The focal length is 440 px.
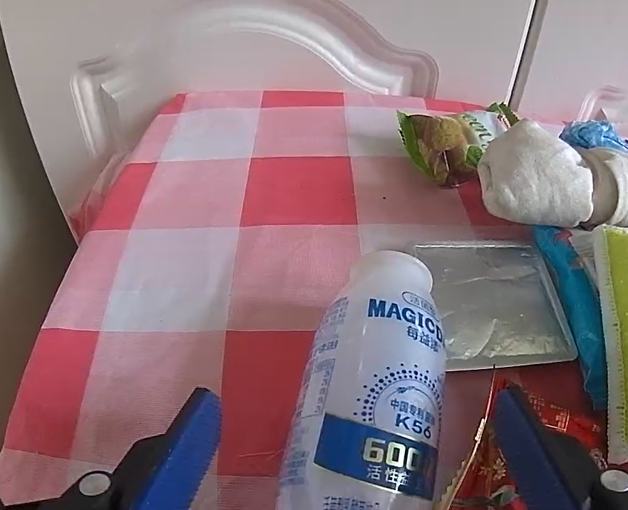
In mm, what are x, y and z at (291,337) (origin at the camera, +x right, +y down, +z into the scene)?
(-9, 31, 165)

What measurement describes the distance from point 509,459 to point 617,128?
0.330m

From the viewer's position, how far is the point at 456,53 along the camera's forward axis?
27.3cm

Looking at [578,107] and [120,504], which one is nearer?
[120,504]

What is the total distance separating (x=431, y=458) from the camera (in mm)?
100

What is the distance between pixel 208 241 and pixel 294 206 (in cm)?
4.6

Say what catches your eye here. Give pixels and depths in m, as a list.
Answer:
- foil packet (495, 311): 0.164 m
- checked worktop (188, 265): 0.189 m
- red wrapper (491, 475): 0.115 m

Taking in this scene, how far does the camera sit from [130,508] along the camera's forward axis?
67 mm

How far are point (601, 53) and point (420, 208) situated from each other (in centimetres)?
21.2

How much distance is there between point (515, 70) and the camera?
27.7 cm

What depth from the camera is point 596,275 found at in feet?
0.464

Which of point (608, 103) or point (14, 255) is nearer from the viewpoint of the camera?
point (608, 103)

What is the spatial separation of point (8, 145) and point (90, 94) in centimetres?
18.4

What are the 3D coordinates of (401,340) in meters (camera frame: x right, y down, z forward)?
(0.024, 0.023, 0.117)

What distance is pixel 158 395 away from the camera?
0.148m

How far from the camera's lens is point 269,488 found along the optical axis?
0.126m

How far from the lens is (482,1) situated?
0.243 metres
